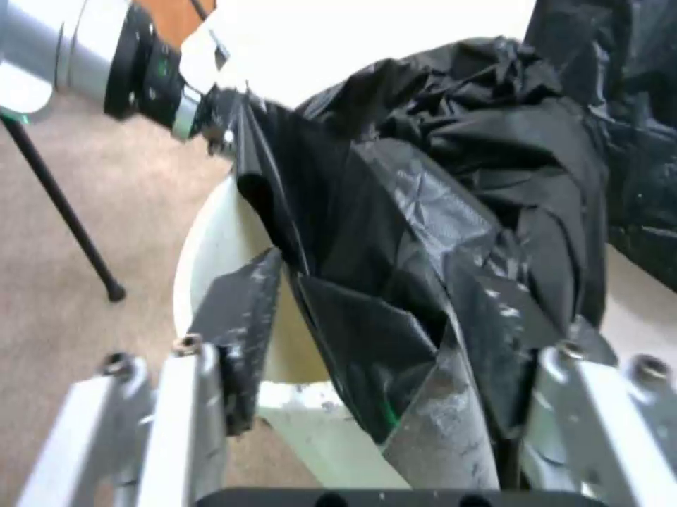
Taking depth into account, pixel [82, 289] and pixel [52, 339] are 11.9 centimeters apart.
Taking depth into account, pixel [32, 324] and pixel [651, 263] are 103.3 centimeters apart.
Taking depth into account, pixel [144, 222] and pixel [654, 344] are 112.2 centimeters apart.
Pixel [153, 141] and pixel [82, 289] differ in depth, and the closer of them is pixel [82, 289].
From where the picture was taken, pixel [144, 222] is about 99.3 centimeters away.
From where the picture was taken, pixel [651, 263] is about 36.0 centimeters away.
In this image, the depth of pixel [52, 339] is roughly 69.1 centimeters.
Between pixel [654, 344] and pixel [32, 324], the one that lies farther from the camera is pixel [32, 324].
